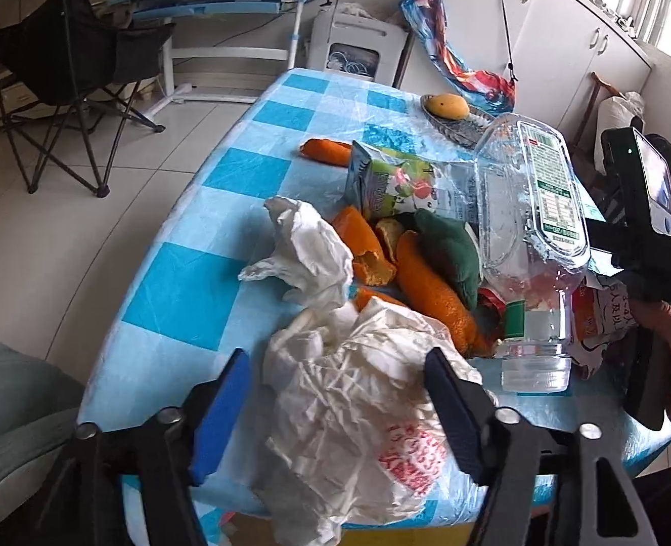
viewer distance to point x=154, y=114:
41.9 inches
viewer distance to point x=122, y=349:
4.7 inches
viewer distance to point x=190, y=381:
4.8 inches
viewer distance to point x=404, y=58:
39.1 inches
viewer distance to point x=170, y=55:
39.2 inches
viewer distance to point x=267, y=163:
9.0 inches
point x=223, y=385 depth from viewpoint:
3.4 inches
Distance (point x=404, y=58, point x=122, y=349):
50.8 inches
